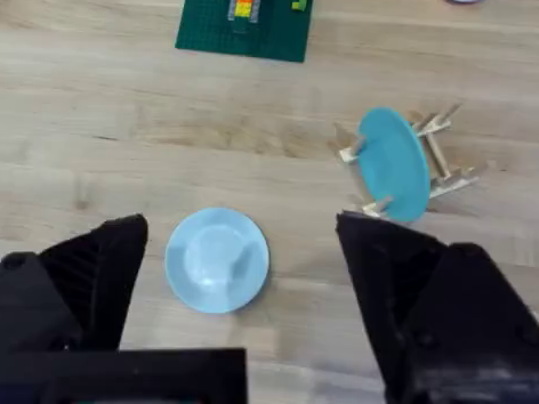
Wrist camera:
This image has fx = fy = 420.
1. Does the light blue plate measure less than 7.6 centimeters from side to side?
no
2. Depth of the light blue plate from the viewer in centimeters?
45.8 centimeters or so.
